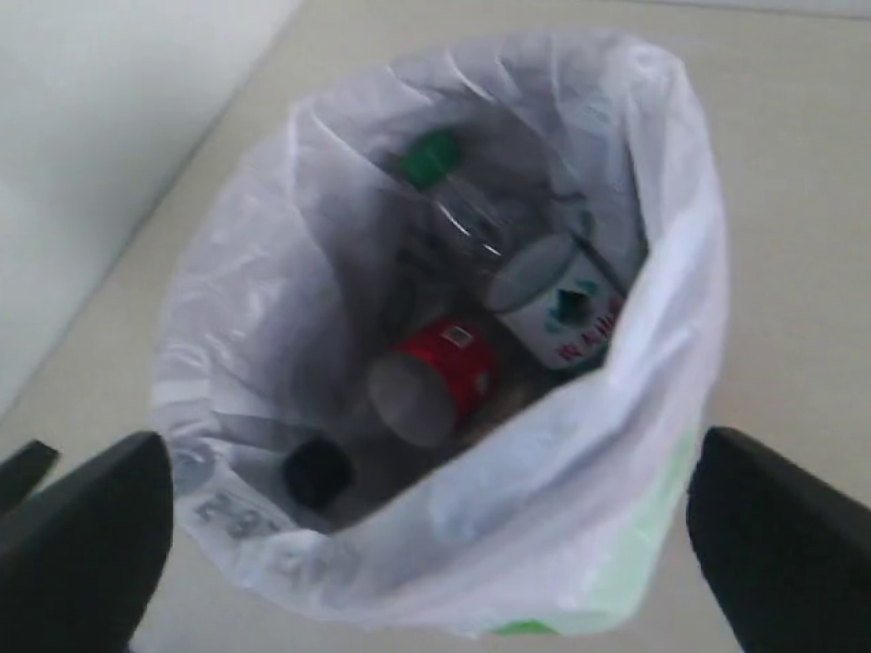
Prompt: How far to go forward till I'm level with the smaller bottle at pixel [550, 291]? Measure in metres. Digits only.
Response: 0.24

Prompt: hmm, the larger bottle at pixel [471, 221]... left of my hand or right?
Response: right

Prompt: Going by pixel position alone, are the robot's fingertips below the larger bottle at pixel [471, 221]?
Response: Yes.

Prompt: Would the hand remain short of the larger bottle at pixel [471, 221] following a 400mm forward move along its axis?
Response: No.

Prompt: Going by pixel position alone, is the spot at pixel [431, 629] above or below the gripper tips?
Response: Below.

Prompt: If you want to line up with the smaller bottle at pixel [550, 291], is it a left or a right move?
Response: right

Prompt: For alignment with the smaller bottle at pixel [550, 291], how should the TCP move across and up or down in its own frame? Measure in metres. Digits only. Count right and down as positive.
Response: 0.07, 0.05

